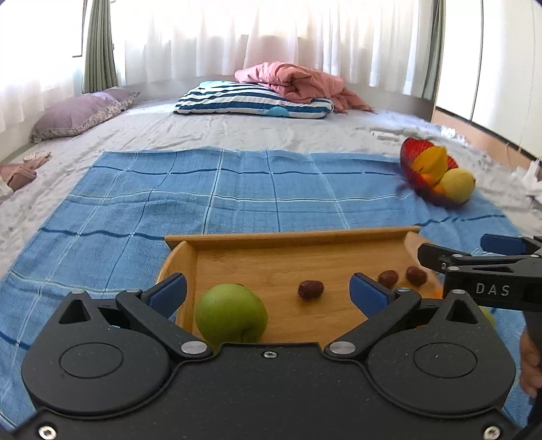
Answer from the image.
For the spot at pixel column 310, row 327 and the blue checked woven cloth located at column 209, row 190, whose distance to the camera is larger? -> The blue checked woven cloth located at column 209, row 190
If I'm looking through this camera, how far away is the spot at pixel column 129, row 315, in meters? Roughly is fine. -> 0.07 meters
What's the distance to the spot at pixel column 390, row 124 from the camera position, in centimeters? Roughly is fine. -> 112 centimeters
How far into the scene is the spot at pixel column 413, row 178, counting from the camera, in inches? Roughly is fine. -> 20 inches
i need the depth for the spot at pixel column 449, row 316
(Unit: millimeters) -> 69 millimeters
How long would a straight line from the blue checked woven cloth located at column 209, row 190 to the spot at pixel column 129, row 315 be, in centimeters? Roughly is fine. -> 38 centimeters
